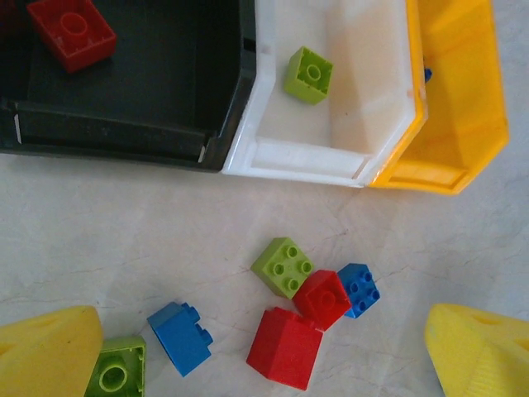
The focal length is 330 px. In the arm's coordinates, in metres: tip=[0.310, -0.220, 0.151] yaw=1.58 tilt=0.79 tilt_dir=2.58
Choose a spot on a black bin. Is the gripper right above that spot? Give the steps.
Black bin: pixel (165, 83)
Spot straight below the gripper: (161, 289)
Offset right in the picture ≈ -0.006 m
Offset up in the picture ≈ 0.139 m
Picture right, in the arm's axes = (cos(yaw), sin(yaw)) = (cos(1.58), sin(1.58)) = (-0.009, 1.000)
Picture up, in the arm's axes = (-sin(yaw), cos(yaw)) = (-1.000, -0.009)
Move = offset right × picture right + offset up × picture up = -0.006 × (-0.009, 1.000) + 0.139 × (-1.000, -0.009) = (-0.139, -0.007) m
Target = tip + move = (0.310, -0.220) + (-0.139, -0.007) = (0.171, -0.227) m
Length of the move = √((-0.139)² + (-0.007)²) = 0.139 m
Lined up (within 0.02 m)? 0.139 ≥ 0.02, so no
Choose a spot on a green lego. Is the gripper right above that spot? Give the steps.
Green lego: pixel (309, 74)
Spot straight below the gripper: (161, 289)
Offset right in the picture ≈ 0.105 m
Offset up in the picture ≈ 0.168 m
Picture right, in the arm's axes = (cos(yaw), sin(yaw)) = (cos(1.58), sin(1.58)) = (-0.009, 1.000)
Picture up, in the arm's axes = (-sin(yaw), cos(yaw)) = (-1.000, -0.009)
Move = offset right × picture right + offset up × picture up = 0.105 × (-0.009, 1.000) + 0.168 × (-1.000, -0.009) = (-0.169, 0.103) m
Target = tip + move = (0.310, -0.220) + (-0.169, 0.103) = (0.141, -0.117) m
Length of the move = √((-0.169)² + 0.103²) = 0.198 m
Lined up (within 0.02 m)? 0.198 ≥ 0.02, so no
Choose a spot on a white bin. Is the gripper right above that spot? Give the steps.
White bin: pixel (364, 99)
Spot straight below the gripper: (161, 289)
Offset right in the picture ≈ 0.139 m
Offset up in the picture ≈ 0.143 m
Picture right, in the arm's axes = (cos(yaw), sin(yaw)) = (cos(1.58), sin(1.58)) = (-0.009, 1.000)
Picture up, in the arm's axes = (-sin(yaw), cos(yaw)) = (-1.000, -0.009)
Move = offset right × picture right + offset up × picture up = 0.139 × (-0.009, 1.000) + 0.143 × (-1.000, -0.009) = (-0.144, 0.138) m
Target = tip + move = (0.310, -0.220) + (-0.144, 0.138) = (0.166, -0.082) m
Length of the move = √((-0.144)² + 0.138²) = 0.199 m
Lined up (within 0.02 m)? 0.199 ≥ 0.02, so no
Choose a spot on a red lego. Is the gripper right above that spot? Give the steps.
Red lego: pixel (70, 31)
Spot straight below the gripper: (161, 289)
Offset right in the picture ≈ -0.064 m
Offset up in the picture ≈ 0.147 m
Picture right, in the arm's axes = (cos(yaw), sin(yaw)) = (cos(1.58), sin(1.58)) = (-0.009, 1.000)
Picture up, in the arm's axes = (-sin(yaw), cos(yaw)) = (-1.000, -0.009)
Move = offset right × picture right + offset up × picture up = -0.064 × (-0.009, 1.000) + 0.147 × (-1.000, -0.009) = (-0.146, -0.065) m
Target = tip + move = (0.310, -0.220) + (-0.146, -0.065) = (0.164, -0.285) m
Length of the move = √((-0.146)² + (-0.065)²) = 0.160 m
Lined up (within 0.02 m)? 0.160 ≥ 0.02, so no
